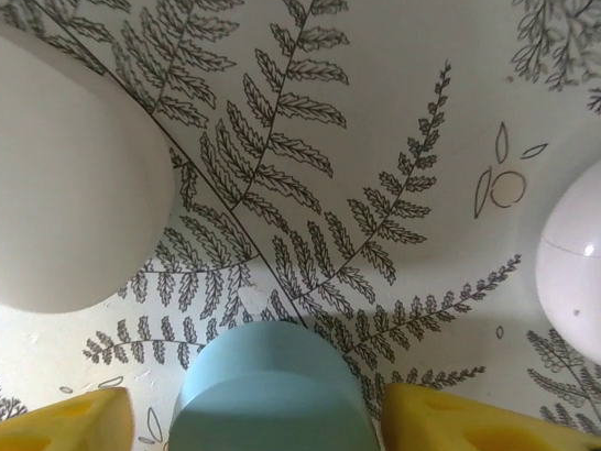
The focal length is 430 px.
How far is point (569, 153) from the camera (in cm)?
8.5
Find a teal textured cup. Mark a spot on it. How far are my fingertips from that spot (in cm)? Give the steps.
Where the fingertips would meet: at (257, 405), depth ≈ 9.3 cm
Teal textured cup: at (272, 429), depth ≈ 7.9 cm
Ahead = object depth - fingertip depth = 7.9 - 9.3 = -1.4 cm
Right of the fingertips ≈ 0.3 cm
Down from the fingertips ≈ -0.1 cm
Distance = √(ahead² + right² + down²) = √((-1.4)² + 0.3² + (-0.1)²) = 1.4 cm
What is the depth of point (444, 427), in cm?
6.9
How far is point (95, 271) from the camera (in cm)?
7.1
